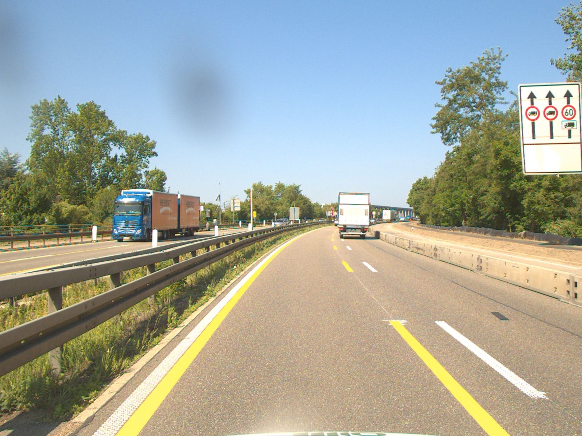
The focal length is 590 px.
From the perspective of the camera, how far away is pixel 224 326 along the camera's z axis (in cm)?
850

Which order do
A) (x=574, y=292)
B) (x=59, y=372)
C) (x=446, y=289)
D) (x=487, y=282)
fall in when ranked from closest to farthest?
(x=59, y=372) → (x=574, y=292) → (x=446, y=289) → (x=487, y=282)

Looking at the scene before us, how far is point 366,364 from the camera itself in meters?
6.33

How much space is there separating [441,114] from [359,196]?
14.5 meters

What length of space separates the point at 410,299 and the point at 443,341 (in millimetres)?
3939

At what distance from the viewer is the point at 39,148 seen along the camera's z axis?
80836 mm

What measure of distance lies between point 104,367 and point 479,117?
53.1m

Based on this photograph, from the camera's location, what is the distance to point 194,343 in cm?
740

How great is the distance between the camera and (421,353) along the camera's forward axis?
22.5 feet

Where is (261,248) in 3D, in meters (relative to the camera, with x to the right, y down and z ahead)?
(-1.43, 1.41, 28.35)

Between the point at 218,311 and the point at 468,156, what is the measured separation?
58.2 metres

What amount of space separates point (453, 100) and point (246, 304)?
157ft

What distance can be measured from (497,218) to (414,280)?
1482 inches

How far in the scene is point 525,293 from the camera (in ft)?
41.0

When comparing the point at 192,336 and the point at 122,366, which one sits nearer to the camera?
the point at 122,366

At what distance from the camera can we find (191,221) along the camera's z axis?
6134cm

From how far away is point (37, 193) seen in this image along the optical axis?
54.5m

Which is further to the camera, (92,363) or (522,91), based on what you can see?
(522,91)

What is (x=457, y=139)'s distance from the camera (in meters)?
55.9

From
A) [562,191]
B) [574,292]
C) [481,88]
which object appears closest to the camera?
[574,292]

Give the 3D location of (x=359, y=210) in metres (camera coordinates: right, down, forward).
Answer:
(5.11, -0.53, 43.48)

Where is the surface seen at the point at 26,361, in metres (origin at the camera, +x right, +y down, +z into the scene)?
(-2.02, 1.04, 4.54)

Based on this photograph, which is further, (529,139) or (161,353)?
(529,139)
